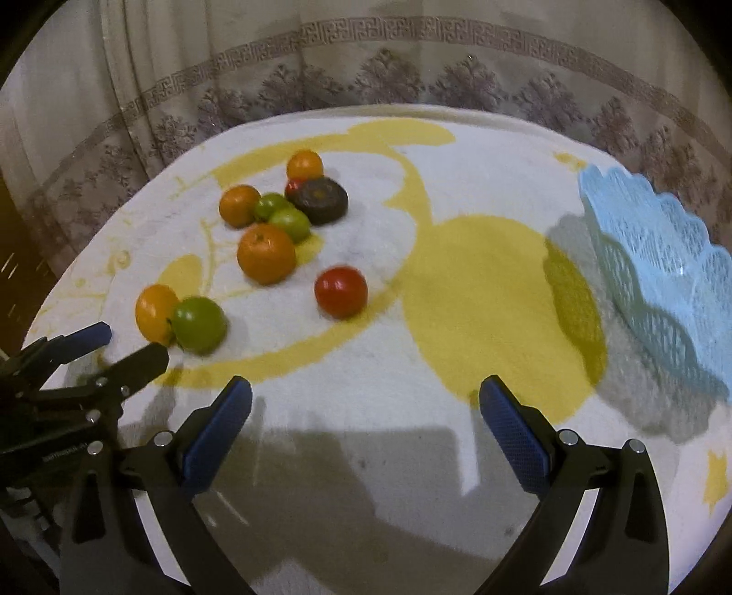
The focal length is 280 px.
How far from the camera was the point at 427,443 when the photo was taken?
0.378 feet

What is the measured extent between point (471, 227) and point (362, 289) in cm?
10.6

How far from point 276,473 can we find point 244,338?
82 mm

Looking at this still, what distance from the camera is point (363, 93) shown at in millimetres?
420

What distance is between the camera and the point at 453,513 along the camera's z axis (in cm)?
9.3

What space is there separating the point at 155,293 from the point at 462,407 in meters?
0.20

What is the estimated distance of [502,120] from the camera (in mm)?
320

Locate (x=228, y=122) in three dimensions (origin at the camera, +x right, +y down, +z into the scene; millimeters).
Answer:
(-305, -404, 494)

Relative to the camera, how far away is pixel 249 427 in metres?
0.13

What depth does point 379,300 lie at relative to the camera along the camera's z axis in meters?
0.17

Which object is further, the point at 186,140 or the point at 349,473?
the point at 186,140

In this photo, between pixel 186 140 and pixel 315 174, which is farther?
pixel 186 140

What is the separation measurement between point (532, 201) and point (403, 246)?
0.14m

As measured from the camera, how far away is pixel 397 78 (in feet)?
1.30

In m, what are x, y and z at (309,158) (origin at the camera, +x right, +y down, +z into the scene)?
(-0.052, -0.139, 0.248)

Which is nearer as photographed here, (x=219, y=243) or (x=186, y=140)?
(x=219, y=243)

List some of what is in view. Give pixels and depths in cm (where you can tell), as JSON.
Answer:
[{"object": "blue basket", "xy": [664, 270]}, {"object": "towel", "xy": [458, 366], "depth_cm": 13.6}]

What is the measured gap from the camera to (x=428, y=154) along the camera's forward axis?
0.910ft
